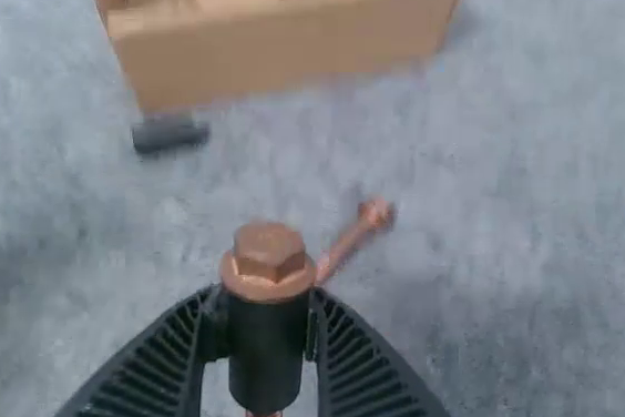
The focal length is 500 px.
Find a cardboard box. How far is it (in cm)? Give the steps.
Pixel: (207, 24)
Opposite edges: (106, 30), (446, 30)
Apparent size = 446 - 106 = 340 px
Real size ≈ 18.9 cm
Distance from the camera = focal length · real size / apparent size = 500 · 18.9 / 340 = 27.8 cm
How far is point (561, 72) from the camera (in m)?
0.33
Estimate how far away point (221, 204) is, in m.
0.27
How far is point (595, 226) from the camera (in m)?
0.27
